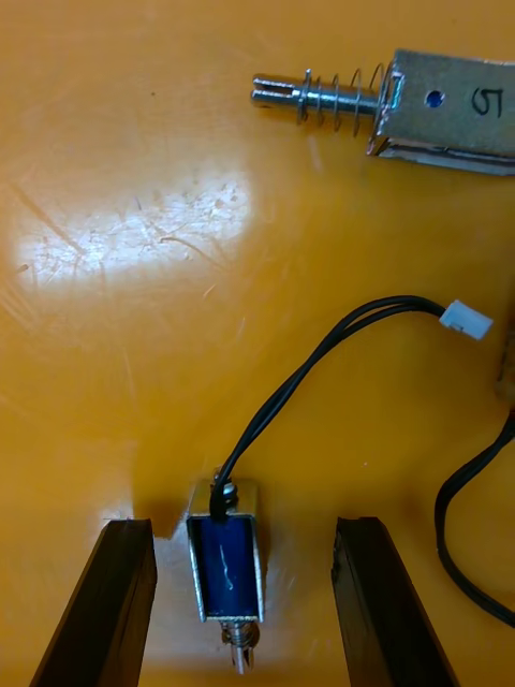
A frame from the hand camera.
Operator: If I'm looking through this camera, how far away is pixel (412, 148)?
Robot: Approximately 7.7 cm.
Operator: Distance between pixel (412, 148) and pixel (376, 361) please
Robot: About 4.3 cm apart.
Operator: what is distance of pixel (196, 150) to the camera
Robot: Roughly 8.7 cm.
Operator: Let me know the depth of pixel (323, 111).
Robot: It's 7.7 cm away.
